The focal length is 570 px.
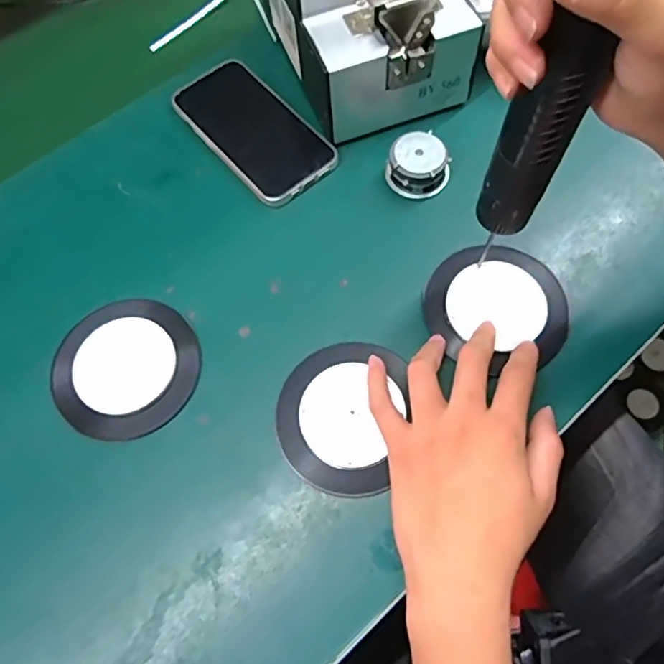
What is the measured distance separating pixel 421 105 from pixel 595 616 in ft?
1.42

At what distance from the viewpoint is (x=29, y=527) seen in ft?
1.21

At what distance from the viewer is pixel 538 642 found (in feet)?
1.04

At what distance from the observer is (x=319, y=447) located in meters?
0.37

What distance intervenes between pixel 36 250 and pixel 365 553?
0.34m

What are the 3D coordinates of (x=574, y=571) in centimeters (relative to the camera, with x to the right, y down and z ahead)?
(20.5, 20.2, 48.5)

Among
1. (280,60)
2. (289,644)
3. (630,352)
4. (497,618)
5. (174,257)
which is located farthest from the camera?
(280,60)

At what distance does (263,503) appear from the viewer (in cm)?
36.4

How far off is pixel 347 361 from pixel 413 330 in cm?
5.2

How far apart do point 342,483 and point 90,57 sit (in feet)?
1.96

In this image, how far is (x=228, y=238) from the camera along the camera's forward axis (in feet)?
1.44

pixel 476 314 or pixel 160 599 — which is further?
pixel 476 314

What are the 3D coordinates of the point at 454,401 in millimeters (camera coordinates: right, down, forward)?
(74, 42, 342)

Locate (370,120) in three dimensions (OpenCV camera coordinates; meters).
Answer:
(0.032, -0.175, 0.465)

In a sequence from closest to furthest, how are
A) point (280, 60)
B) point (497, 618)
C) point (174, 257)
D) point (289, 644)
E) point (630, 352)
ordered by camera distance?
point (497, 618), point (289, 644), point (630, 352), point (174, 257), point (280, 60)

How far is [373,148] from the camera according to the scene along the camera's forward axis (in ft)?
1.53

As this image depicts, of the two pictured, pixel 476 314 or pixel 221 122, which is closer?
pixel 476 314

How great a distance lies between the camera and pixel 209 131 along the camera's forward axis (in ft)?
1.54

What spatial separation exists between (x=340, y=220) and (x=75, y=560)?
29.3 centimetres

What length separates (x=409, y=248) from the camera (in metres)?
0.43

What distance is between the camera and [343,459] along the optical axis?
1.209 feet

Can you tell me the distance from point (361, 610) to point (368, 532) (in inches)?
1.69

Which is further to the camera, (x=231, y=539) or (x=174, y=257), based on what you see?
(x=174, y=257)
